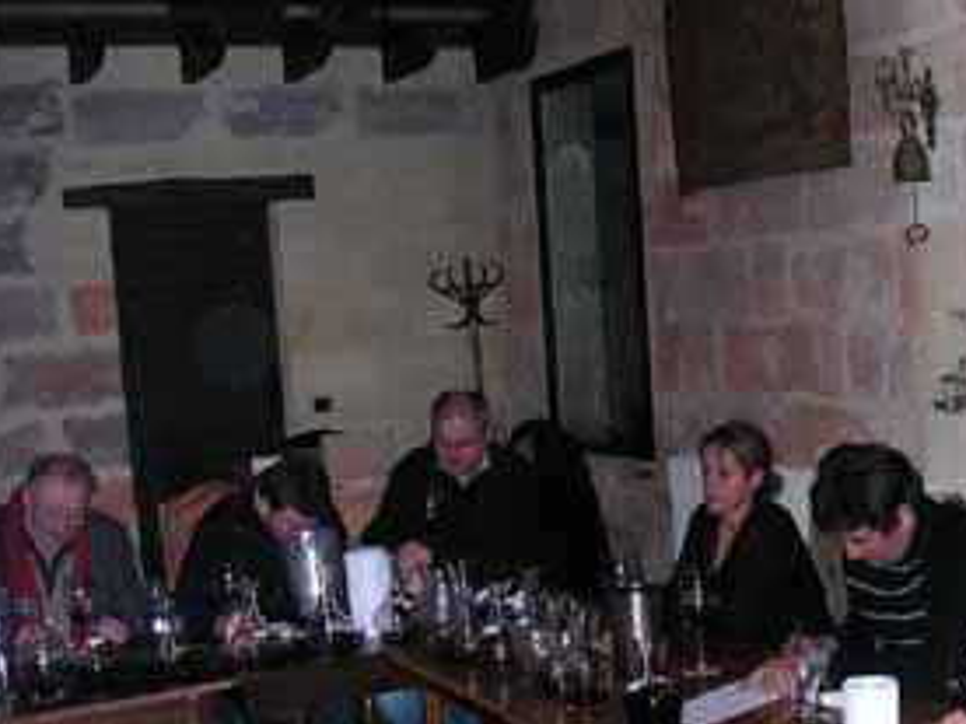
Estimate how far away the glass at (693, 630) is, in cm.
339.8
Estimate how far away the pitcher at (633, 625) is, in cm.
344.8
